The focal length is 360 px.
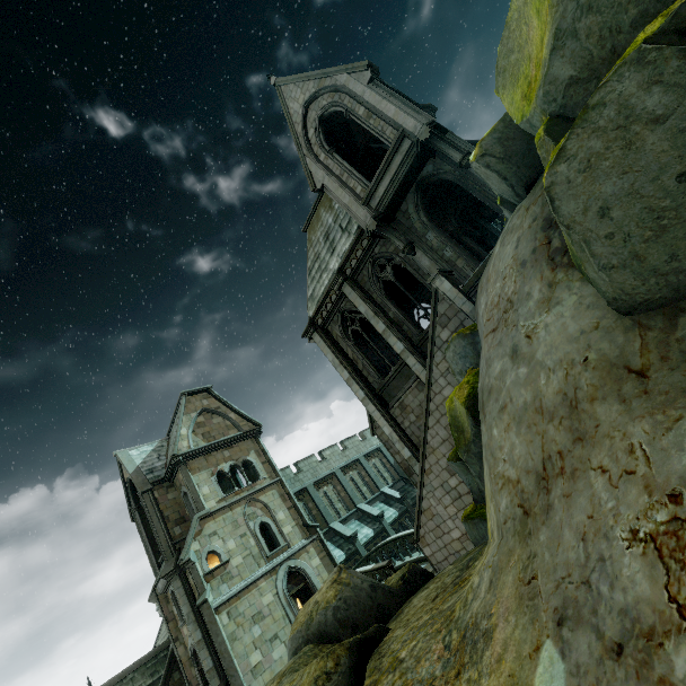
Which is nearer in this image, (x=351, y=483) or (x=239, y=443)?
(x=239, y=443)

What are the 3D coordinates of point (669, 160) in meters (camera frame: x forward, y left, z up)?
(3.44, -3.10, 1.73)

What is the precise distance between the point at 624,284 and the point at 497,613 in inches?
151

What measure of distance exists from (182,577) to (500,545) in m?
22.3

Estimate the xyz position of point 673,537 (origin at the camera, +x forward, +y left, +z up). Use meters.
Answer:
(2.53, -2.31, -1.36)

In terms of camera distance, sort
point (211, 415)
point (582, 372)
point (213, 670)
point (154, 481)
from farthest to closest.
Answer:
point (211, 415), point (154, 481), point (213, 670), point (582, 372)

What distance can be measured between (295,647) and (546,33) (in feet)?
41.3

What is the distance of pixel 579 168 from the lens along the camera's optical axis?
3.96 metres

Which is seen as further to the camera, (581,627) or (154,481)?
(154,481)

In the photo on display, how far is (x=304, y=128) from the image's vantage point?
56.6 ft

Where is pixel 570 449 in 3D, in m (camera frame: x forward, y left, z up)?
(4.06, -2.55, -1.20)

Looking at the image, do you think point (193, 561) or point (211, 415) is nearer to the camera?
point (193, 561)

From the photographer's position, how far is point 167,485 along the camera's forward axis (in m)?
24.1

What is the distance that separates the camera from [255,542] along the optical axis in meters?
21.9

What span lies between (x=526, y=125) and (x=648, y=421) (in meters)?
5.81

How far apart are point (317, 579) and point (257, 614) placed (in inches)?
156

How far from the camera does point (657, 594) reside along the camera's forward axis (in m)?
2.45

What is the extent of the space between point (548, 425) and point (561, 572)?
5.55 ft

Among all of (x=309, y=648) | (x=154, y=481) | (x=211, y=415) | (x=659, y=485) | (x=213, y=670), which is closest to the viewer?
(x=659, y=485)

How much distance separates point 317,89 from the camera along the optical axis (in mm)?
16250

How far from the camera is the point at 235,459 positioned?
25.1m

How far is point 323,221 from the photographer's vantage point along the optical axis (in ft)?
68.9

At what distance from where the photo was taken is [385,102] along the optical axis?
1397 centimetres
